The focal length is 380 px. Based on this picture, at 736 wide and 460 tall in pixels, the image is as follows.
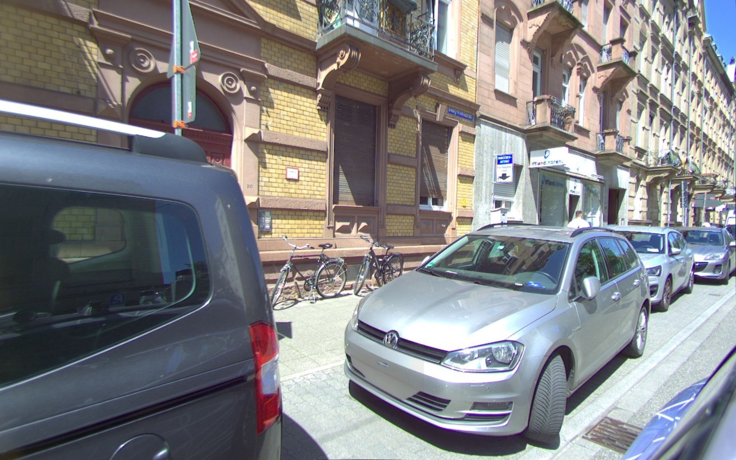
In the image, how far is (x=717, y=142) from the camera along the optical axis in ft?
114

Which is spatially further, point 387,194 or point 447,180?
point 447,180

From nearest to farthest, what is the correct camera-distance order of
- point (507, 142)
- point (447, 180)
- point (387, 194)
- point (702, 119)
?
point (387, 194) < point (447, 180) < point (507, 142) < point (702, 119)

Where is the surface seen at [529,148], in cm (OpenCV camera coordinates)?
(512, -227, 1174)

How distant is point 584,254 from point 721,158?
1807 inches

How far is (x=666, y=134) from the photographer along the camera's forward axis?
22.9 meters

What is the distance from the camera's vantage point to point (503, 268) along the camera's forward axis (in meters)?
4.32

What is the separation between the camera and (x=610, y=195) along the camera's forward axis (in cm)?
1883

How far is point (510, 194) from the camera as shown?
11.8 metres

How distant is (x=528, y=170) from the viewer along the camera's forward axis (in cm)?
1208

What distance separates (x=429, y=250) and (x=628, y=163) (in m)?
19.0

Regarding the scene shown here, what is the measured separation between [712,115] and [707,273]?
33.6 m

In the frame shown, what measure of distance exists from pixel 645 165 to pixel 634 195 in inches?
73.8

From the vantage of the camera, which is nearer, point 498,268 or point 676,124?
point 498,268

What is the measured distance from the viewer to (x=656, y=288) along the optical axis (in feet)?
20.4

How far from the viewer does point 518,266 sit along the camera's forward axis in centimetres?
490

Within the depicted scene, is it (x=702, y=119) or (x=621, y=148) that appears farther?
(x=702, y=119)

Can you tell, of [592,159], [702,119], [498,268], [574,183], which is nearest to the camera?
[498,268]

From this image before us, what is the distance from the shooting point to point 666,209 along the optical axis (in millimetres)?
23498

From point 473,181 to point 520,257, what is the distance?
5529mm

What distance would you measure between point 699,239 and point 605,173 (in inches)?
259

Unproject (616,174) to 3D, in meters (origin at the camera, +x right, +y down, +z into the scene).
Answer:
(11.55, -2.26, 17.31)

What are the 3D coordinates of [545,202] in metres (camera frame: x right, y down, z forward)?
(6.84, -0.83, 14.24)
